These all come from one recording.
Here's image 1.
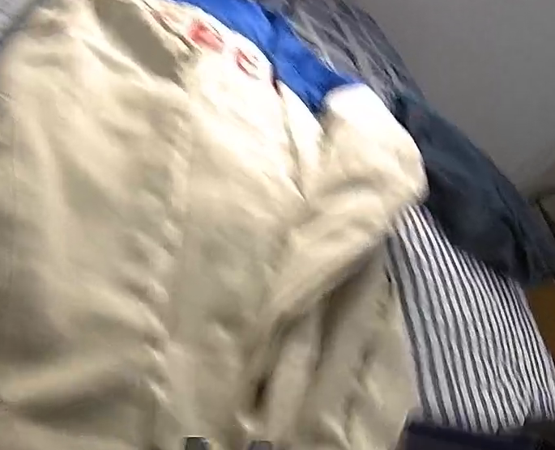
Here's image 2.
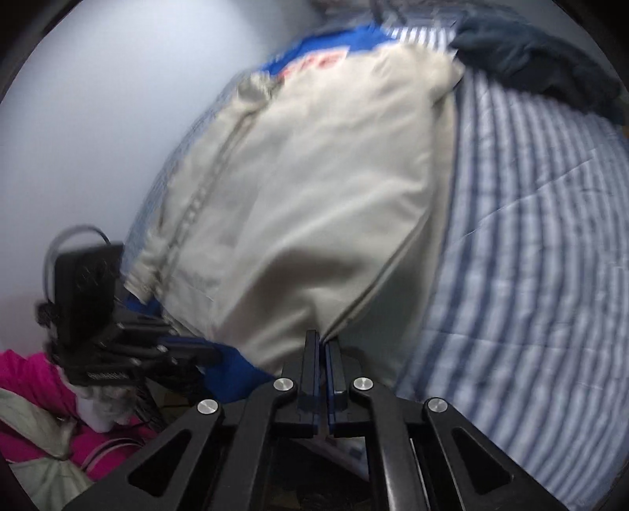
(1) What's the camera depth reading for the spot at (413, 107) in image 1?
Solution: around 28.6 inches
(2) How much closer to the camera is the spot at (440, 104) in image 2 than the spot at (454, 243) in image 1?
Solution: 16.9 inches
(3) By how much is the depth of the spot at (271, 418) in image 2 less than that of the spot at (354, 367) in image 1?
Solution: 9.8 inches
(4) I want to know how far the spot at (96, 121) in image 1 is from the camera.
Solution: around 11.1 inches
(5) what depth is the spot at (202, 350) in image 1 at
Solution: around 9.5 inches
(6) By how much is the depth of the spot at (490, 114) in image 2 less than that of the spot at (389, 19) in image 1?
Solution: 60.7 inches
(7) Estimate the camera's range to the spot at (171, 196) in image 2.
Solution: around 13.2 inches
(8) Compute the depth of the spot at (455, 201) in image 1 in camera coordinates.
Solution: around 24.7 inches
